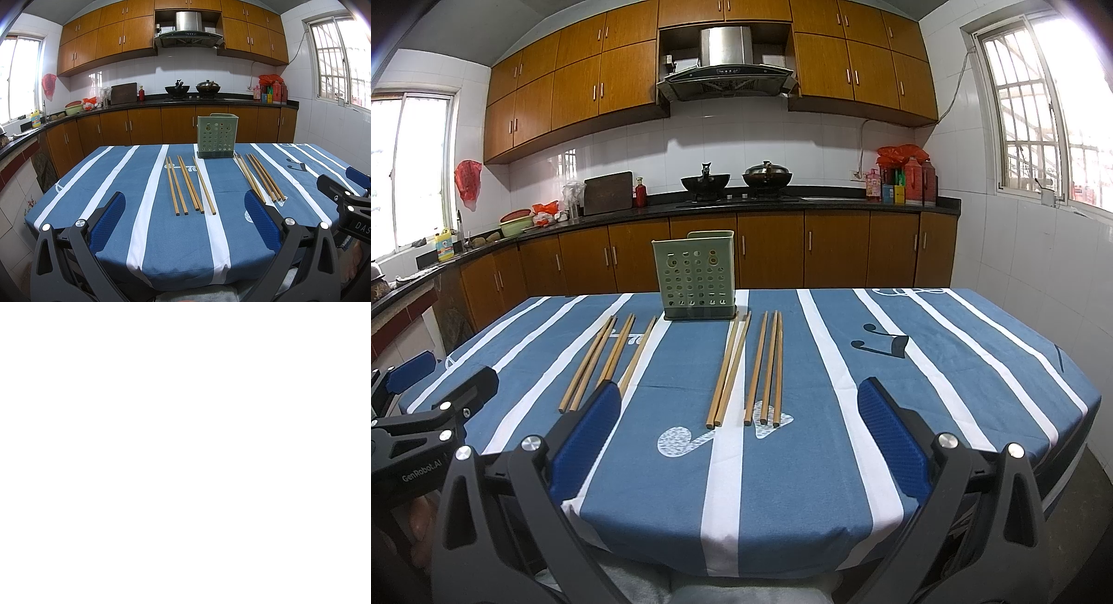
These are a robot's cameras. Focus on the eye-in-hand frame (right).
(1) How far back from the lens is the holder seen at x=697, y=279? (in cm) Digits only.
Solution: 47.8
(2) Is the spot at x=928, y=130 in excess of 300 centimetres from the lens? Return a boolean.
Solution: False
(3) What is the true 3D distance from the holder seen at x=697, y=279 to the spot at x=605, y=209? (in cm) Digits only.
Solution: 191.3
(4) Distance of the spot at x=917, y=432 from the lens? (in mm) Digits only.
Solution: 71
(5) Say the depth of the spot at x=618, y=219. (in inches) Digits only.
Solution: 60.0
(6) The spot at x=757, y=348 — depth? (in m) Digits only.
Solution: 0.406
